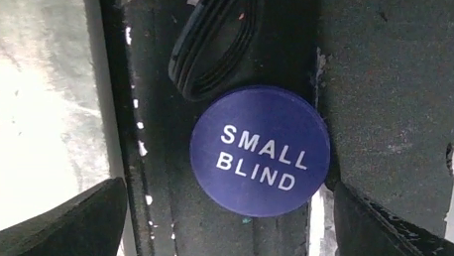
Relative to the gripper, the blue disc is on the right.
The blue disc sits 0.14 metres from the camera.
